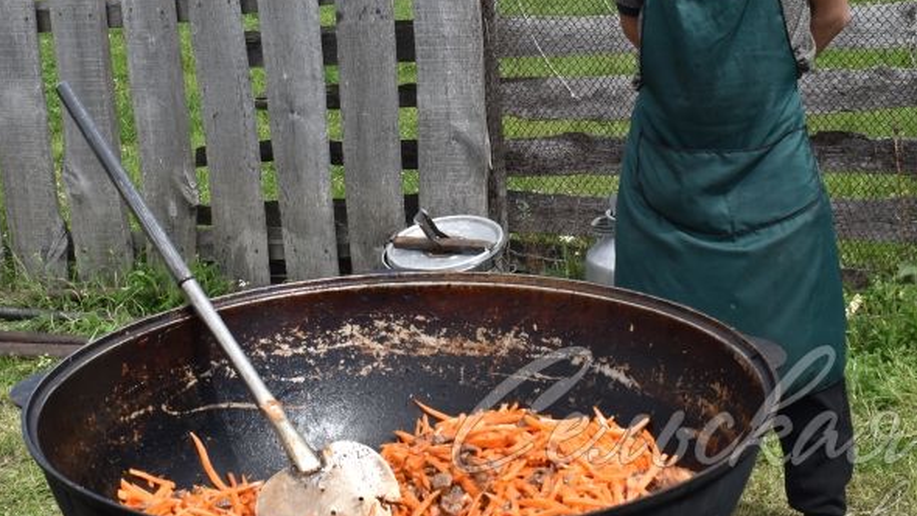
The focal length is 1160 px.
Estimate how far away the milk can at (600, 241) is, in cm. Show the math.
Edge pixels: (610, 197), (609, 286)
True size: about 33.1 cm
Size in the image = sqrt((610 - 609)^2 + (286 - 197)^2) = 89 px
Distance from the camera = focal length * true size / size in the image = 1160 * 33.1 / 89 = 431.4 cm
